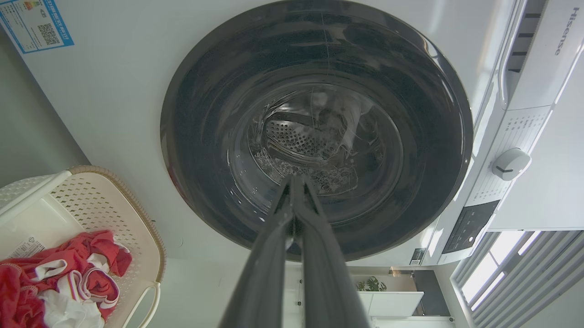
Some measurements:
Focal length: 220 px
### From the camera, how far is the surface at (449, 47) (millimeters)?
Its depth is about 261 millimeters.

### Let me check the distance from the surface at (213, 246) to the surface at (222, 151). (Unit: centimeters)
Close to 25.2 centimeters.

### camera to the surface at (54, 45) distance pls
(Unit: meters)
Somewhere near 0.298 meters.

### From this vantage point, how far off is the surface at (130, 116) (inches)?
Looks like 13.8 inches.

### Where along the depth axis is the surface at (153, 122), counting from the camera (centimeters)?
The surface at (153, 122) sits about 35.1 centimeters away.

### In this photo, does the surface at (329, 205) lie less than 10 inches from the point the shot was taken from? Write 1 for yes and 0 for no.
0

